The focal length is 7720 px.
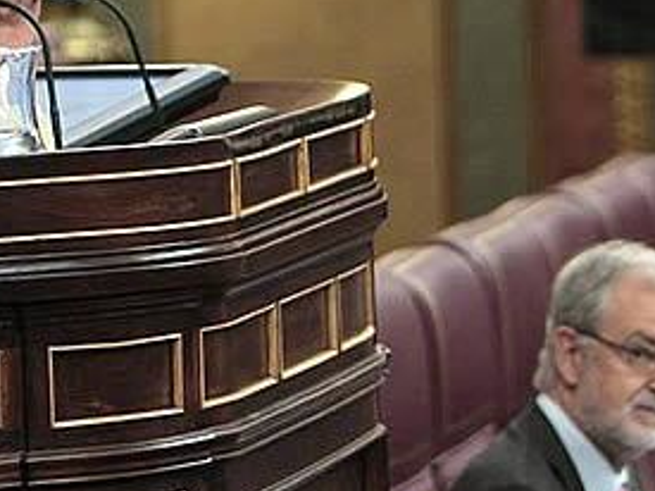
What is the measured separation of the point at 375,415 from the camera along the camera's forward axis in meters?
7.17

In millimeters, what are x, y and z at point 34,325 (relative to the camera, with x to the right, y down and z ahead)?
(-228, 62, 6012)

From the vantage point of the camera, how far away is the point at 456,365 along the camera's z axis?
35.4 feet

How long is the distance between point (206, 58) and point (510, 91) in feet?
2.58

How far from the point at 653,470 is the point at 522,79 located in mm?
5944

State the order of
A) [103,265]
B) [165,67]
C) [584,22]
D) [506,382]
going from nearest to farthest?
[103,265] < [165,67] < [506,382] < [584,22]

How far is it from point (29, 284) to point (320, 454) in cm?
85

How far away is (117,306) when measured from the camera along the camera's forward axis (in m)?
6.05

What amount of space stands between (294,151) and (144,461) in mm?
604

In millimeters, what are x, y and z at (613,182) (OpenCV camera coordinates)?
(527, -116, 14242)

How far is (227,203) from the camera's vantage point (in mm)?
6207

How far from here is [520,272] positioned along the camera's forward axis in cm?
1189

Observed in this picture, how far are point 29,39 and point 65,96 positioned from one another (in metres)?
0.45

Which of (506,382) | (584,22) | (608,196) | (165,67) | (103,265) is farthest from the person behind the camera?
(584,22)

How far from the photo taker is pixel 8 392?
6013 mm

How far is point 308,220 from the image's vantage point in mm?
6625

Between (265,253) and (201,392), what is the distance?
200 mm

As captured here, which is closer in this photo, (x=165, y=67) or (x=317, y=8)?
(x=165, y=67)

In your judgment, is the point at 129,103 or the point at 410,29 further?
the point at 410,29

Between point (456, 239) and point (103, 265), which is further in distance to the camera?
point (456, 239)

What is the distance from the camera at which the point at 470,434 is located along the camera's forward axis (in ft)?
36.3

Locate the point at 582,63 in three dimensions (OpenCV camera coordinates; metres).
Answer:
(0.63, -0.45, 19.08)

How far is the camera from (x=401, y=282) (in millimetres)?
10603
